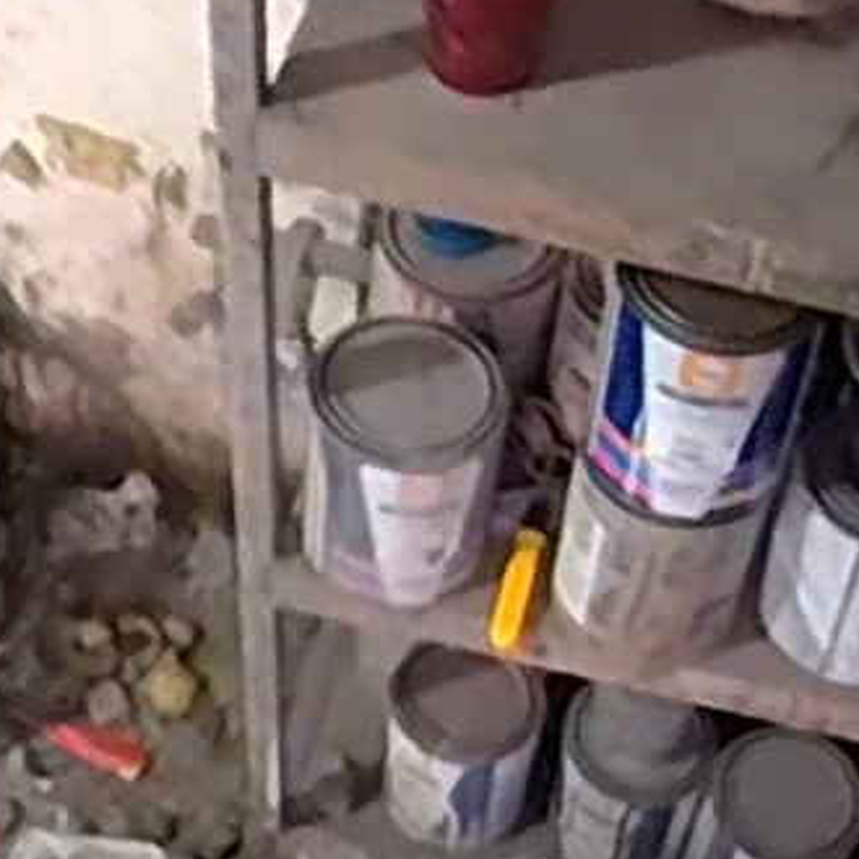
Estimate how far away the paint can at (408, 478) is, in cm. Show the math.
Opposite edges: (406, 315), (406, 607)
Actual span ~ 16.5 cm
Apparent span = 607 - 315 = 292 px
Focal length ~ 1950 px
Distance from the camera = focal length * actual span / apparent span = 1950 * 16.5 / 292 = 110.2 cm
